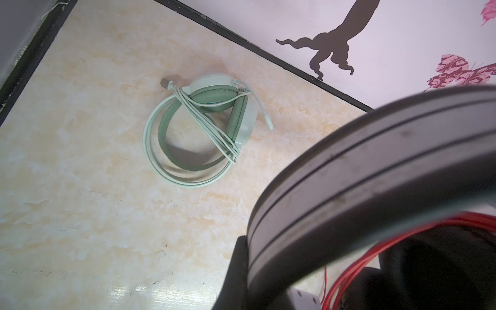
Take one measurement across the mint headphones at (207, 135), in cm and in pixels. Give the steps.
Physical size: about 16.7 cm
Opposite edges: (171, 95), (233, 163)
Size in the image = sqrt((233 - 171)^2 + (163 - 95)^2) = 92 px
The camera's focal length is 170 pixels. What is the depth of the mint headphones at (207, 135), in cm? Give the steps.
Depth = focal length * physical size / size in the image = 170 * 16.7 / 92 = 30.9 cm
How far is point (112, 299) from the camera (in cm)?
28.8
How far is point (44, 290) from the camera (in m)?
0.263
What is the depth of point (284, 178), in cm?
7.3
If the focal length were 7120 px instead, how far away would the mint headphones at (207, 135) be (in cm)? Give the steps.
Depth = focal length * physical size / size in the image = 7120 * 16.7 / 92 = 1292.4 cm
